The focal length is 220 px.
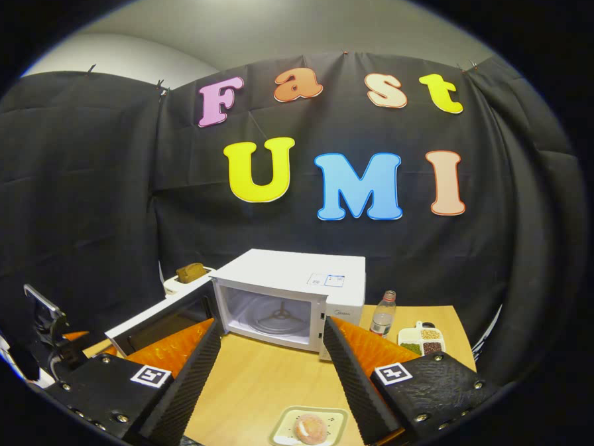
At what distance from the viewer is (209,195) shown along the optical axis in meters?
0.956

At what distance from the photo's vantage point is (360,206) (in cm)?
82.2

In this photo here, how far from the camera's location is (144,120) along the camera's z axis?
35.92 inches

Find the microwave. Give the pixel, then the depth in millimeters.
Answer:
(302,289), 464 millimeters

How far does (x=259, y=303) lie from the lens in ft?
1.920

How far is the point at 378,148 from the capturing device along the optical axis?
77.0cm

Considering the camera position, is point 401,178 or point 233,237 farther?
point 233,237

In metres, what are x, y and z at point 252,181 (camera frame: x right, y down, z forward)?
(-0.194, -0.209, 0.910)

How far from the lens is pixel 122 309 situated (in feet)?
2.747

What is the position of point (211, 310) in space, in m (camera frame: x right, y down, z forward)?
(-0.231, 0.272, 0.505)

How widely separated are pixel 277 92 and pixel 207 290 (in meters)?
0.968

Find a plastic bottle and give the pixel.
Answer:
(383, 314)

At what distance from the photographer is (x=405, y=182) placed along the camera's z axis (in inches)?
29.88

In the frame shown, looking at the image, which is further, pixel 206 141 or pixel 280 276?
pixel 206 141

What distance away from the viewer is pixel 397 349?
9.1 centimetres

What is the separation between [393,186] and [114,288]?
1.532 metres

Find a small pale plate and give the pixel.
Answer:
[288,438]

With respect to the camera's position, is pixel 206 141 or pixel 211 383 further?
pixel 206 141

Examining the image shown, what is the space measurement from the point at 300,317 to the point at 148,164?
1150 millimetres

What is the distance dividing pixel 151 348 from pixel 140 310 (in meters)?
1.309
